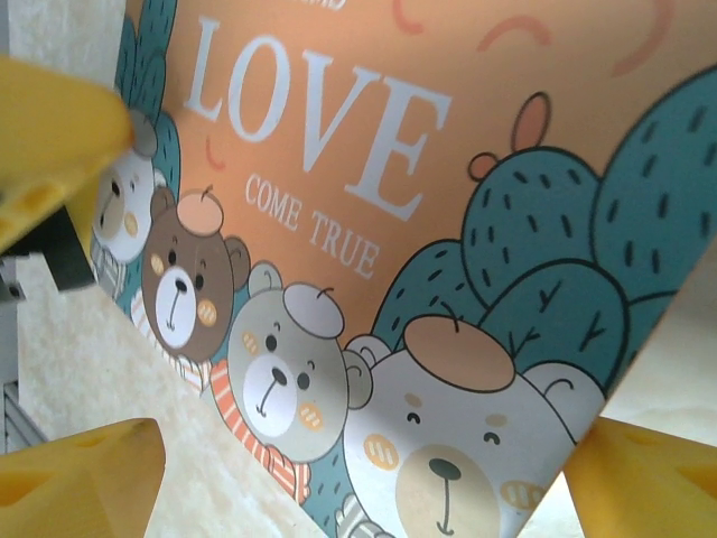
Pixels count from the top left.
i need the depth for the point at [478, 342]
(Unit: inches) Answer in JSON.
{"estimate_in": 3.1}
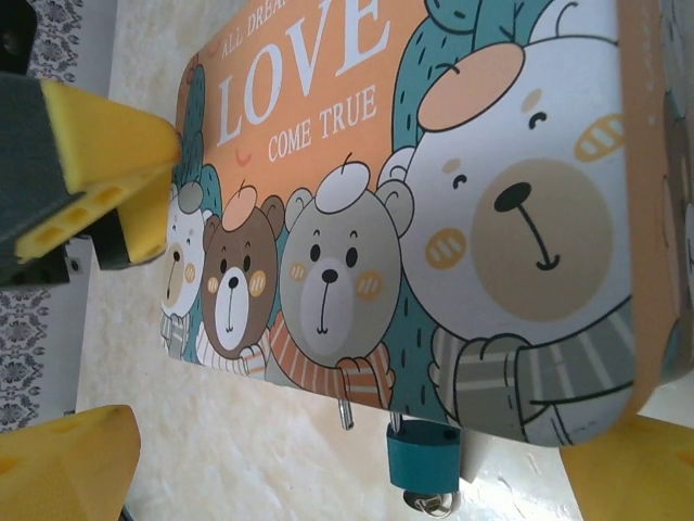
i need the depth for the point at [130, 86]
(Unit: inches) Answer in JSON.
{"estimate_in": 21.0}
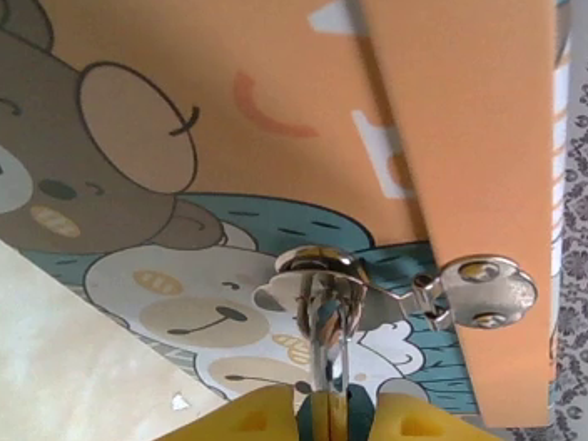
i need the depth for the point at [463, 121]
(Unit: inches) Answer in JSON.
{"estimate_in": 2.2}
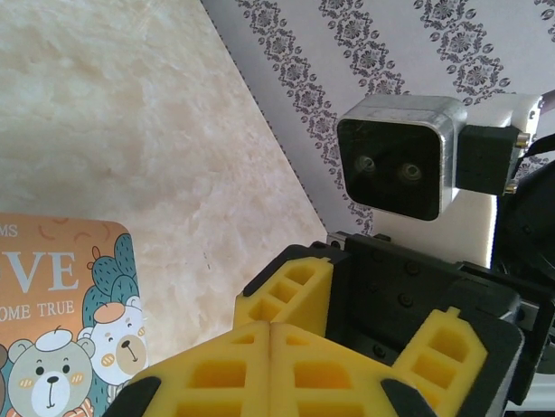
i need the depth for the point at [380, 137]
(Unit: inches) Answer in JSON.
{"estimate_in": 5.2}
